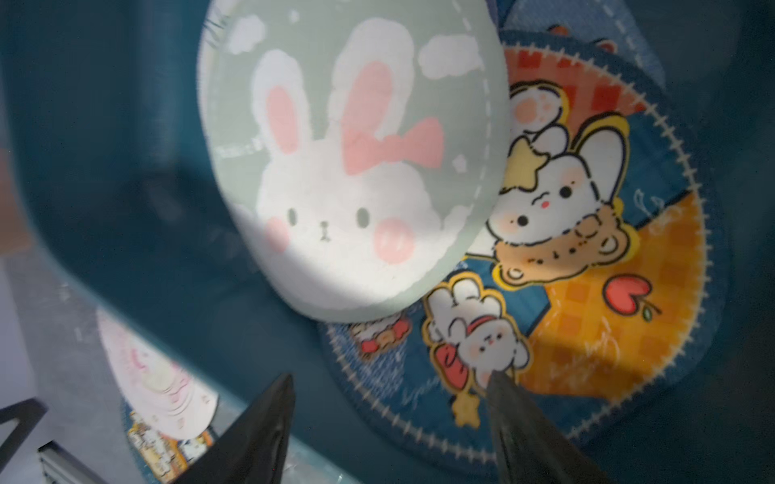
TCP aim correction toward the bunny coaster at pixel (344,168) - Left 21mm, up 58mm.
